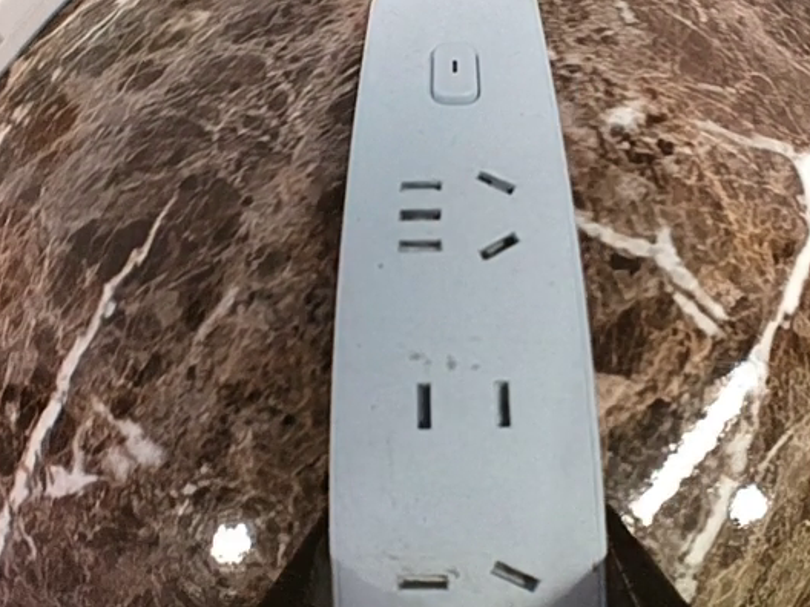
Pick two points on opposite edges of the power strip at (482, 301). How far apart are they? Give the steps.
True size ~ 4.2 cm
Opposite edges: (338, 301), (583, 301)
Size in the image = 583 - 338 = 245 px
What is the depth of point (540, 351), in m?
0.086
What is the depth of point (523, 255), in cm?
9.3
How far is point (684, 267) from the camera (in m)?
0.132
